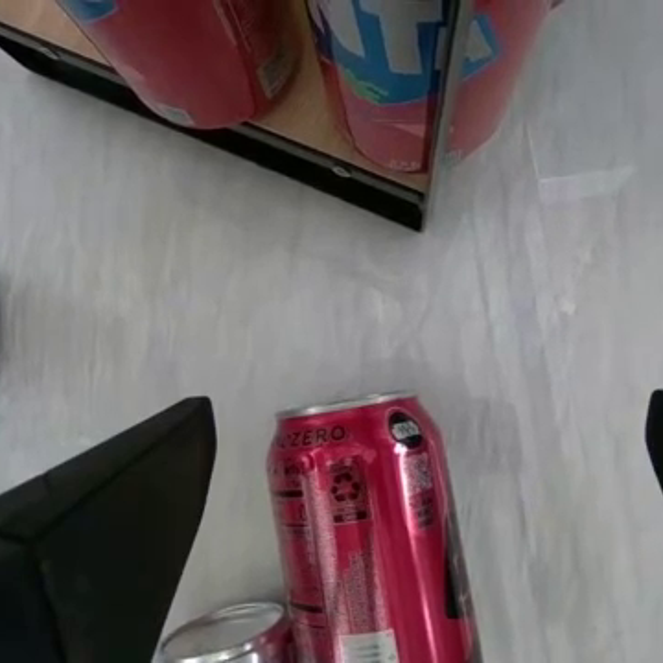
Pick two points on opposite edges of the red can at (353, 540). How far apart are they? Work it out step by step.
Actual size ≈ 5.8 cm
Opposite edges: (284, 553), (456, 523)
Size in the image = √((456 - 284)² + (553 - 523)²) = 175 px
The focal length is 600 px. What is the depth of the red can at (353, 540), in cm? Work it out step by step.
Depth = focal length · actual size / size in the image = 600 · 5.8 / 175 = 19.9 cm
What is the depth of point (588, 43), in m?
0.266
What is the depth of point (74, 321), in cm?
26.2
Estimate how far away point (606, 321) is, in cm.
25.2
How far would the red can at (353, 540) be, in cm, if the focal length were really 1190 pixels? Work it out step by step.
Depth = focal length · actual size / size in the image = 1190 · 5.8 / 175 = 39.4 cm
